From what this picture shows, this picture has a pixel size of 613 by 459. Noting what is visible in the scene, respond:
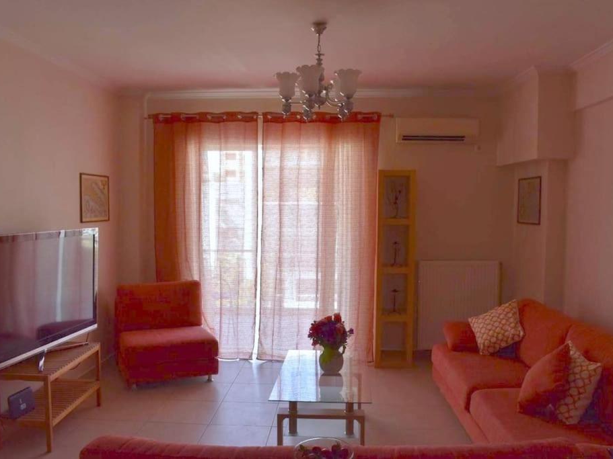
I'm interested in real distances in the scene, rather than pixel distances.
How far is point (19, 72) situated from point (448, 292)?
156 inches

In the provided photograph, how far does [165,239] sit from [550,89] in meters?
3.67

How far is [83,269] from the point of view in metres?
3.60

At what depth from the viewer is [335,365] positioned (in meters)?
3.19

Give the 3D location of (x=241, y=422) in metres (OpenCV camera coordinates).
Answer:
(-0.46, 1.36, 3.29)

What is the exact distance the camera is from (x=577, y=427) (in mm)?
2364

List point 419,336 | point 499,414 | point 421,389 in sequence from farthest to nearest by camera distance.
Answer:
point 419,336, point 421,389, point 499,414

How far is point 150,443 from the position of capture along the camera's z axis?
143 centimetres

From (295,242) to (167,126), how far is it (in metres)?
1.68

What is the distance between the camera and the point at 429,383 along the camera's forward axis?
157 inches

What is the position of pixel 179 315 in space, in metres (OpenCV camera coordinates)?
(-1.15, 0.78, 4.25)

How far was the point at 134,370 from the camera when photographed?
12.3 ft

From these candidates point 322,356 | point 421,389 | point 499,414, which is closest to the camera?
point 499,414

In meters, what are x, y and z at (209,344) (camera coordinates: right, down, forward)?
(-0.81, 0.96, 3.90)

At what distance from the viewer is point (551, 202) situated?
385 cm

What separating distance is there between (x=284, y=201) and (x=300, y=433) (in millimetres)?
2134

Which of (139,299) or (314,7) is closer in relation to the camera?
(314,7)

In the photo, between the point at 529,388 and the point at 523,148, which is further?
the point at 523,148

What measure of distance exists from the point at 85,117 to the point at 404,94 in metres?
2.89

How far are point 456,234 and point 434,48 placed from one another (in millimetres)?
1985

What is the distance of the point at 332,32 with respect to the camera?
296 cm

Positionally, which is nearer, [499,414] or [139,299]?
[499,414]

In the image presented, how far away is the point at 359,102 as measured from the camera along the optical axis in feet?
14.9
